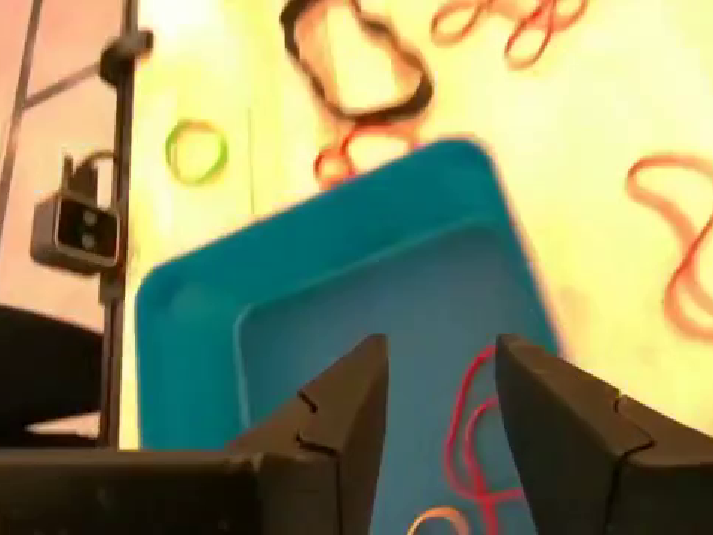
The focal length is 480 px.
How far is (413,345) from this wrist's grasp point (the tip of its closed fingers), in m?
0.14

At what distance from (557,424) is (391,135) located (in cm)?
24.4

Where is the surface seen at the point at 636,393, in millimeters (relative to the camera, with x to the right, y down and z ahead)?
(120, 54, 196)

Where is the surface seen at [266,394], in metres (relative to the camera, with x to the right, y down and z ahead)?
(-0.050, 0.071, 0.273)

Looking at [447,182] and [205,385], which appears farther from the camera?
[205,385]

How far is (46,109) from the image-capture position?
2.14m

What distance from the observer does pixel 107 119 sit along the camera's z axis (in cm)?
192.5

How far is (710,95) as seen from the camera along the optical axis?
0.712 feet

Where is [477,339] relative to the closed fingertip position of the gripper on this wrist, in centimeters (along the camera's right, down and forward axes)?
(4.1, 1.6, 12.3)

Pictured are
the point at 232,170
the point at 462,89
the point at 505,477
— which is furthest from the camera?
the point at 232,170

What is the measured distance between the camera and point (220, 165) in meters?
0.35

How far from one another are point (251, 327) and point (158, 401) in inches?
2.73

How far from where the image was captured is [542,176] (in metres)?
0.24

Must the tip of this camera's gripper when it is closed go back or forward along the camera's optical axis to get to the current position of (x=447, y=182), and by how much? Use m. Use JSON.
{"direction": "forward", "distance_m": 0.114}

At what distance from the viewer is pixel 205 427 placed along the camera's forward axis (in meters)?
0.25

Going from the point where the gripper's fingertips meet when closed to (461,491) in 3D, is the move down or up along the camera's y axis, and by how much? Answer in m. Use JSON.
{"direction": "down", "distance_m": 0.082}

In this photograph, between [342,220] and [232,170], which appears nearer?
[342,220]

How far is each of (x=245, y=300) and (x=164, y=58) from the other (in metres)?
0.26

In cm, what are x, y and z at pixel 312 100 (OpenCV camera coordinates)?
(-2.9, -11.3, 32.8)

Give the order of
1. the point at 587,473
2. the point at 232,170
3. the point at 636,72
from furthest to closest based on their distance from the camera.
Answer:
the point at 232,170 > the point at 636,72 > the point at 587,473

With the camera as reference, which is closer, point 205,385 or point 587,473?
point 587,473

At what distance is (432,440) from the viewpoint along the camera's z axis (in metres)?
0.23

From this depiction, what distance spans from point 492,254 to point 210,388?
0.545 ft

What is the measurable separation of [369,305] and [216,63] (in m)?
0.25

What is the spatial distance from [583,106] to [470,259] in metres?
0.10

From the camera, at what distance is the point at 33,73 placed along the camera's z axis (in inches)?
89.72

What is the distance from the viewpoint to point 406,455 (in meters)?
0.23
